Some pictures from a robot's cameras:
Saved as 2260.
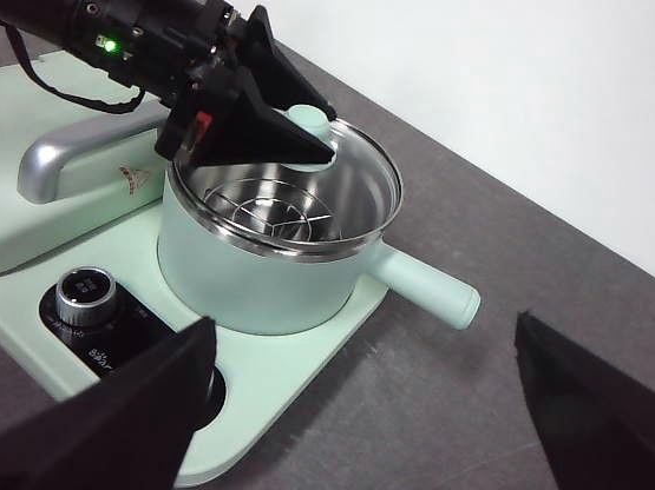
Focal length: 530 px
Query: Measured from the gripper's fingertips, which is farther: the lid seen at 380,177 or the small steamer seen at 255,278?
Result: the lid
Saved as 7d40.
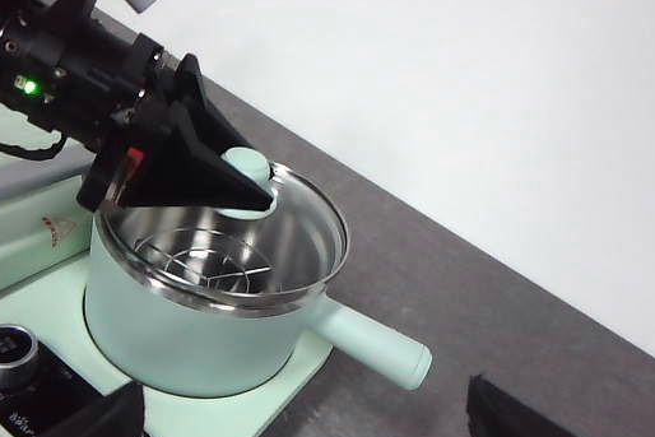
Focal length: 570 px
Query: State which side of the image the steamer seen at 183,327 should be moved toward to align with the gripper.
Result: right
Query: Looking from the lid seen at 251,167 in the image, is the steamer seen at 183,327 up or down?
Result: down
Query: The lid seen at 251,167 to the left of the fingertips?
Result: yep
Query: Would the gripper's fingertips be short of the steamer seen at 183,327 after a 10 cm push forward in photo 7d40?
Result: yep
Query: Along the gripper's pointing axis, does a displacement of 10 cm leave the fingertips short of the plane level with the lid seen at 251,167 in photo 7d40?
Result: yep
